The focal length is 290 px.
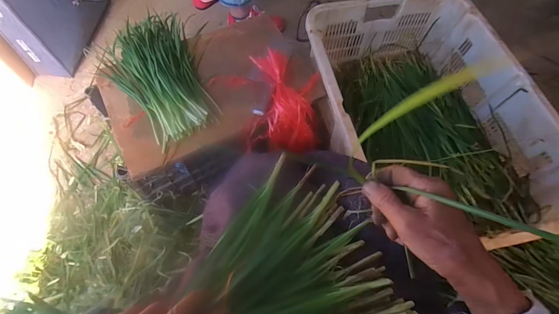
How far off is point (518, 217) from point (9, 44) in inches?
65.41

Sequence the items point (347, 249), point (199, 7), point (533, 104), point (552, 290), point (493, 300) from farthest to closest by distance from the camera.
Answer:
point (199, 7) → point (552, 290) → point (533, 104) → point (347, 249) → point (493, 300)

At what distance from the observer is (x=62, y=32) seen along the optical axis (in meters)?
1.076

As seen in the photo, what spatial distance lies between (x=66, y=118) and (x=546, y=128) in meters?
1.463

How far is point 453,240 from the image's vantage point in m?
0.250

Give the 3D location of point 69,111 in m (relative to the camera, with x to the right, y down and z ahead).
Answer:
(-0.788, -0.170, 1.086)

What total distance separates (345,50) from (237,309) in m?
0.854

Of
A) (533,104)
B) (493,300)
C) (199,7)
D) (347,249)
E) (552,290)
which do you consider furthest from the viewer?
(199,7)

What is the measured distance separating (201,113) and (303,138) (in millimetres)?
267

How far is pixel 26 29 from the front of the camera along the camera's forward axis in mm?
999

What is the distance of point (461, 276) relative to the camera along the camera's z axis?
0.244 m

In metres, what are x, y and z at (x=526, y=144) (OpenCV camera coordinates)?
(0.617, -0.032, 0.723)

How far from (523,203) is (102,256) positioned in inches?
41.94

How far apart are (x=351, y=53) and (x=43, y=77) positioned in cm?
118.5

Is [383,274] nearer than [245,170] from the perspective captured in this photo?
Yes

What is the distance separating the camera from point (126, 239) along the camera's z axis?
2.337ft

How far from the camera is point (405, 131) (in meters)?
0.768

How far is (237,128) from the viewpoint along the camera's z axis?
0.715m

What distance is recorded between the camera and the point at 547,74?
1.284 metres

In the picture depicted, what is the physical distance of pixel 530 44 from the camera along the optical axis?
1465 millimetres

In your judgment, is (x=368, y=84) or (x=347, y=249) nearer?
(x=347, y=249)

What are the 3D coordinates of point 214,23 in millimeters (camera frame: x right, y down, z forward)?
(-298, -613, 1326)

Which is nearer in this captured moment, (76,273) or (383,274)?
(383,274)
